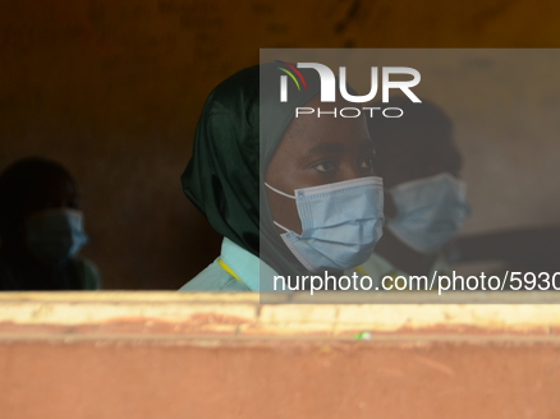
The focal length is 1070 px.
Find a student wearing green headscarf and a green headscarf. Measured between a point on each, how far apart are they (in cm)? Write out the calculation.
Student wearing green headscarf: pixel (281, 183), depth ≈ 112.8 cm
Green headscarf: pixel (241, 157), depth ≈ 114.5 cm
Difference in the image plane ≈ 5.1 cm
Depth difference = 114.5 - 112.8 = 1.7 cm
Distance = √(difference in the image plane² + depth difference²) = √(5.1² + 1.7²) = 5.4 cm
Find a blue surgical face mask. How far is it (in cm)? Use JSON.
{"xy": [336, 224], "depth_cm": 110.6}
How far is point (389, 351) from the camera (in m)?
0.802
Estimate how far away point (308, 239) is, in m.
1.115
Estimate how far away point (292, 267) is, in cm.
112.8
